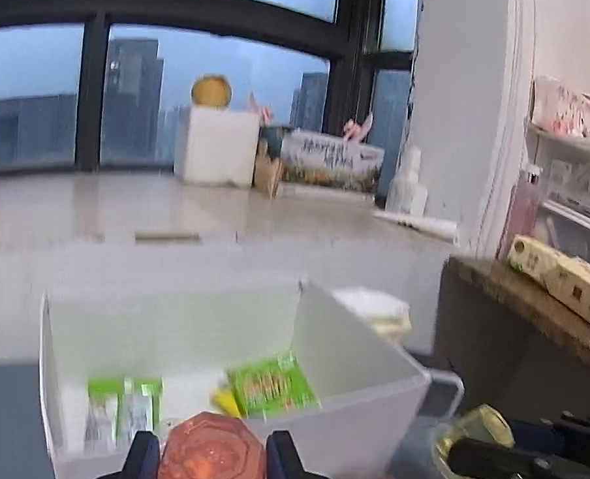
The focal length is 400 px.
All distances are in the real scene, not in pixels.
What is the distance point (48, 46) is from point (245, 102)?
55.1cm

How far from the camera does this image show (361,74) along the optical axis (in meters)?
1.16

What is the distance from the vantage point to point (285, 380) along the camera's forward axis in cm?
38.6

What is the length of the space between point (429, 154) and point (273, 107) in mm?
471

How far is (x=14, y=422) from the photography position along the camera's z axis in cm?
28.2

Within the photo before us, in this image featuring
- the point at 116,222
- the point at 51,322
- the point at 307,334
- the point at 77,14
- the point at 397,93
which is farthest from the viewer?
the point at 397,93

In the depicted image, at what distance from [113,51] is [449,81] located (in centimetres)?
80.7

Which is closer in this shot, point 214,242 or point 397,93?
point 214,242

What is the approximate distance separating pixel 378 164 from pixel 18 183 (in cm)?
86.1

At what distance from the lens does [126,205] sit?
2.057 feet

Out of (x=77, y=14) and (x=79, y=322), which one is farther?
(x=77, y=14)

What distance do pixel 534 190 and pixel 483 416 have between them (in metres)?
0.82

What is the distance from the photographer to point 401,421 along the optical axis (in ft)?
0.99

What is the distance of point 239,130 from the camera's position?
34.76 inches

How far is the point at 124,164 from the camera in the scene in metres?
0.98

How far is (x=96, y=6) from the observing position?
0.77 metres

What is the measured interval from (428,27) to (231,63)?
53.7cm

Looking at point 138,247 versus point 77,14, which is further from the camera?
point 77,14

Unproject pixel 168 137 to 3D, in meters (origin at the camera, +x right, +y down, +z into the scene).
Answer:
(-0.323, -0.287, 1.025)

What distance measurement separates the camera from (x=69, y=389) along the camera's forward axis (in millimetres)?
341

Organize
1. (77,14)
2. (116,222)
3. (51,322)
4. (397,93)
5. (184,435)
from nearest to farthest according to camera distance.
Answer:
1. (184,435)
2. (51,322)
3. (116,222)
4. (77,14)
5. (397,93)

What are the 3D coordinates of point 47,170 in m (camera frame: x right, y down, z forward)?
(-0.595, -0.205, 0.857)

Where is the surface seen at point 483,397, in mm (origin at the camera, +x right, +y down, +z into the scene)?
(659, 477, 1170)
